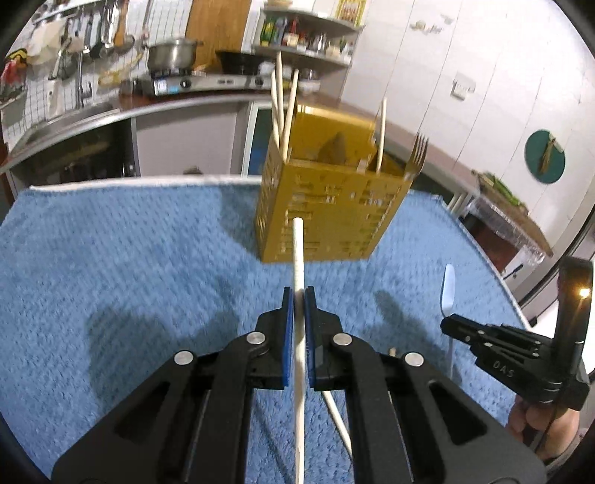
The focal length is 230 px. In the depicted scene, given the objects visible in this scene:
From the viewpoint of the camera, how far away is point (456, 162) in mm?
1131

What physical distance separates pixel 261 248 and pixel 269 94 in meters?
1.117

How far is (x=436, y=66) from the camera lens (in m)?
0.964

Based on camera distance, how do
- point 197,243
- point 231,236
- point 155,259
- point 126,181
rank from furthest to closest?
point 126,181 > point 231,236 > point 197,243 > point 155,259

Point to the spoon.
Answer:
(447, 291)

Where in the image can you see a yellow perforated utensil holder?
(328, 201)

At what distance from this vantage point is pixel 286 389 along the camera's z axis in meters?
0.169

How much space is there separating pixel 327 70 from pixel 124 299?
196.7 centimetres

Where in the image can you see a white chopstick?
(298,253)

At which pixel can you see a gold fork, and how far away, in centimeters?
(416, 156), 21.5 centimeters

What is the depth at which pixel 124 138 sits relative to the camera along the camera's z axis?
670mm

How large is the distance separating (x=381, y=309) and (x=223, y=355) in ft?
0.753

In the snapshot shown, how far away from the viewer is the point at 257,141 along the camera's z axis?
3.952 ft

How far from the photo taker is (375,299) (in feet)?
0.864

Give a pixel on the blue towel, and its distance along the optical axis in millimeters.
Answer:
(111, 261), 202 millimeters

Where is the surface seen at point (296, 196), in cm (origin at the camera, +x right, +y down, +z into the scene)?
(-0.1, -4.2, 21.0)

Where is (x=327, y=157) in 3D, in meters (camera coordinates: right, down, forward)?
(0.035, -0.099, 0.256)

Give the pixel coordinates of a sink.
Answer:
(66,118)

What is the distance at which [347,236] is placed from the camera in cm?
26.8

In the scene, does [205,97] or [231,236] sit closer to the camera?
[231,236]

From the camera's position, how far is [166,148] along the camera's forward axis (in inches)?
33.83

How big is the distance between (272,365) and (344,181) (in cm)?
17.9

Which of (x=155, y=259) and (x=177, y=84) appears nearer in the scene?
(x=155, y=259)
